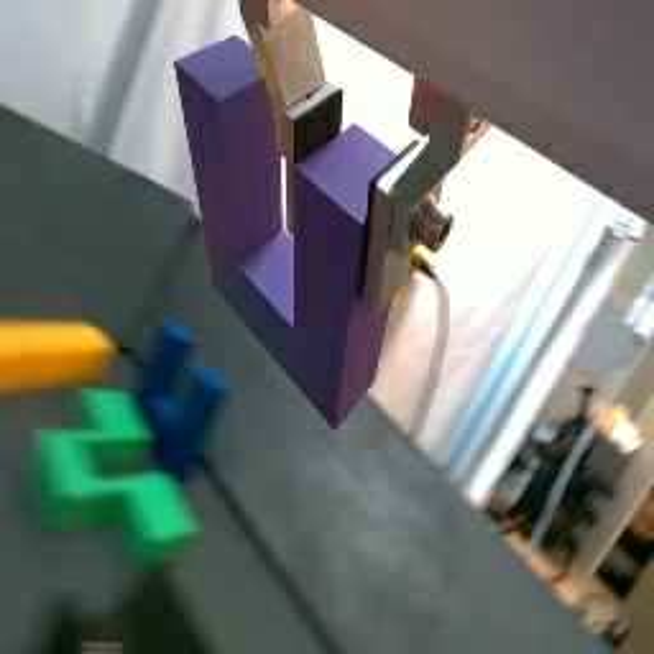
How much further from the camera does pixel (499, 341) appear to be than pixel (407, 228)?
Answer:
45.4 cm
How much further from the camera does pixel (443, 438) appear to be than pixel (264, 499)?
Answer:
10.8 cm
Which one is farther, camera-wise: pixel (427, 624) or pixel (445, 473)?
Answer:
pixel (445, 473)
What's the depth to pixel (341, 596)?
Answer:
43.1 cm
